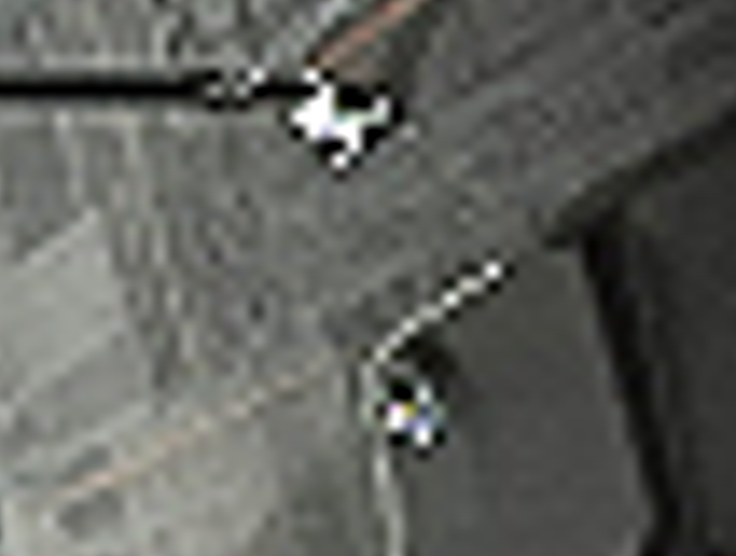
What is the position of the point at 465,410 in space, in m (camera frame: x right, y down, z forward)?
(0.067, 0.088, 0.829)

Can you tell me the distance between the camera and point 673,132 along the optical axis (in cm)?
100.1

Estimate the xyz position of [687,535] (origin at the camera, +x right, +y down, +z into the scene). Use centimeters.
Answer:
(18.6, 15.1, 70.1)

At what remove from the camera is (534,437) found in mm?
779

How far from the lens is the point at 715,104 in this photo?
38.17 inches

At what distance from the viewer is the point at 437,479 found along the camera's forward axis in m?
0.845

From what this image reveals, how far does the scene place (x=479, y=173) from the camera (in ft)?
3.844

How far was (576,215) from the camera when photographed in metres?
1.089

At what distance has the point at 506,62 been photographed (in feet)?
3.722

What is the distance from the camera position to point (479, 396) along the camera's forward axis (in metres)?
0.817

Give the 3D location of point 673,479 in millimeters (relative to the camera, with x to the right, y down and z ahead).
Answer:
(183, 122, 720)

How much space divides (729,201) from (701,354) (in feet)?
0.311

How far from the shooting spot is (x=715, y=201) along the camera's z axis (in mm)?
723
